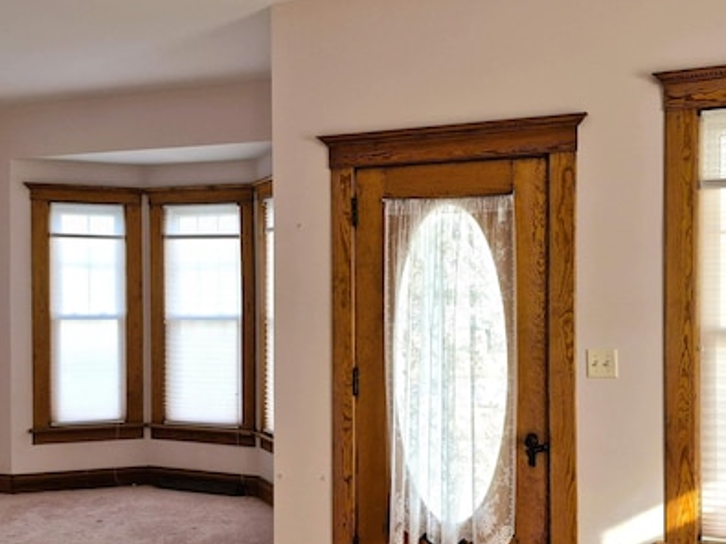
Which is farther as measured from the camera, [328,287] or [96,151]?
[96,151]

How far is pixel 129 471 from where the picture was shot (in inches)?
253

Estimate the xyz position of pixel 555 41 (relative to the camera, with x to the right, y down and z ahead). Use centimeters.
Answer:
(81, -96, 341)

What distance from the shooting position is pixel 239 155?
609 centimetres

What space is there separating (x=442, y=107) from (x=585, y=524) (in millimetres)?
1884

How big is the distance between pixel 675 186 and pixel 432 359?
1.24 m

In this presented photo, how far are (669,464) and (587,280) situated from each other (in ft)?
2.62

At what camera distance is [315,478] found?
3809 mm

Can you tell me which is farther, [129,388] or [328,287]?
[129,388]

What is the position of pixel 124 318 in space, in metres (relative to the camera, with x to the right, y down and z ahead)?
(-1.90, 0.38, 6.49)

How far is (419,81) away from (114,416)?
4108mm

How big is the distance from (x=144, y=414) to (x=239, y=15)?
3.53 metres

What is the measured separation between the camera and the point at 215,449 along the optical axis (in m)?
6.23

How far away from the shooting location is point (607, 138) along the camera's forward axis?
10.8ft

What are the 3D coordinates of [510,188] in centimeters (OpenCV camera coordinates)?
(63, -36, 347)

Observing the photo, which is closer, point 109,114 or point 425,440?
point 425,440

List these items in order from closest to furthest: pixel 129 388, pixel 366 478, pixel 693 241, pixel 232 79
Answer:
pixel 693 241 < pixel 366 478 < pixel 232 79 < pixel 129 388

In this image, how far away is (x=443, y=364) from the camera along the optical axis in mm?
3547

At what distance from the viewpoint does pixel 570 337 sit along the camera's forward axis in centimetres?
333

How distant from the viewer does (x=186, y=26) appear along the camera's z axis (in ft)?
14.3

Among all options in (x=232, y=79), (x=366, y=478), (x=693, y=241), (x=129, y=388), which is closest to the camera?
(x=693, y=241)

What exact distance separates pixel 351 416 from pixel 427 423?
374mm

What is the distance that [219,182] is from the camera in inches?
250
